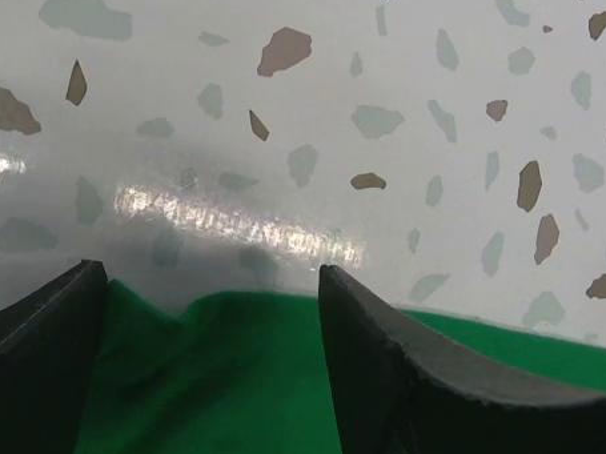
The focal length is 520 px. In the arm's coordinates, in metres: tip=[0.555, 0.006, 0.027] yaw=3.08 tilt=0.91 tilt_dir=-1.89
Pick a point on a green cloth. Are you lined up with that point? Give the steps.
Green cloth: at (208, 410)
Spot straight below the gripper: (197, 268)
Offset right in the image ≈ 0.003 m
Offset up in the image ≈ -0.044 m
Image right, in the arm's axes = (cos(yaw), sin(yaw)) = (cos(3.08), sin(3.08)) = (-0.998, 0.062)
Image up, in the arm's axes = (-sin(yaw), cos(yaw)) = (-0.062, -0.998)
Move = offset right × image right + offset up × image up = 0.003 × (-0.998, 0.062) + (-0.044) × (-0.062, -0.998) = (0.000, 0.044) m
Goal = tip + move = (0.555, 0.006) + (0.000, 0.044) = (0.555, 0.050) m
Distance to move = √(0.000² + 0.044²) = 0.044 m
Lined up (within 0.02 m)? 0.044 ≥ 0.02, so no
